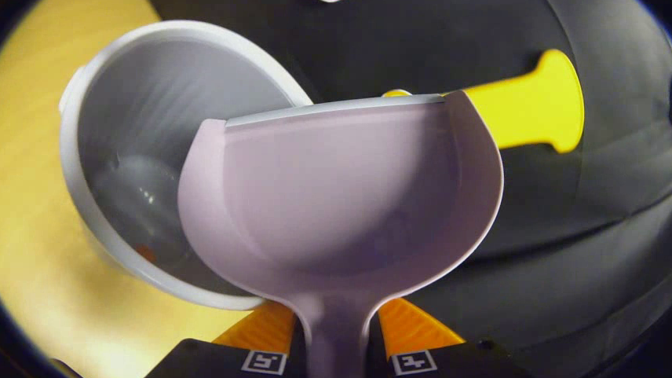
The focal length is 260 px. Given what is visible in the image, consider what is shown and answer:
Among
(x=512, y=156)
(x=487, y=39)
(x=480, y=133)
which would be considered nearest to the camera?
(x=480, y=133)

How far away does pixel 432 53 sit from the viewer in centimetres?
23.3

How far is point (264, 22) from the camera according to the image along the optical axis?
26.2 centimetres

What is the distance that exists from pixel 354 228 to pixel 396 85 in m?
0.220

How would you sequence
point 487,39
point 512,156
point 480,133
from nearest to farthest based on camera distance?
point 480,133
point 487,39
point 512,156

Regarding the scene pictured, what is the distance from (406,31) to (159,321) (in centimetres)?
46.9

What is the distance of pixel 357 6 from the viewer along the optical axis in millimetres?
218

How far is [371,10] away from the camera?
21.7cm

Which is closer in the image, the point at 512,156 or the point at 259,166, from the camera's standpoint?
the point at 259,166

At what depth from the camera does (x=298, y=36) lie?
0.879 feet

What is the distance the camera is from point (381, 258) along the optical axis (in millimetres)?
146

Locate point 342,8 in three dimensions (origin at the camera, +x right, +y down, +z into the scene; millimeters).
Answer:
(7, -240, 224)

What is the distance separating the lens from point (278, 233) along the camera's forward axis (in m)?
0.157

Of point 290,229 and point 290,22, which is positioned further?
point 290,22

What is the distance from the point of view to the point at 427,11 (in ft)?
0.648

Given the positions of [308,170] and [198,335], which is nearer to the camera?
[308,170]

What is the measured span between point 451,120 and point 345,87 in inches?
7.53

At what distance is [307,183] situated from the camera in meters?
0.163

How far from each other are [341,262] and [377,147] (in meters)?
0.086

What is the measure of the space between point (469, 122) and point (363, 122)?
0.073 metres

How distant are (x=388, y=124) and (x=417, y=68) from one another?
6.08 inches

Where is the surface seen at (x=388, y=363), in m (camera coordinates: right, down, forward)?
(0.018, 0.071, 0.068)

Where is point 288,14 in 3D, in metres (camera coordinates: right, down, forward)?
(-0.062, -0.253, 0.246)
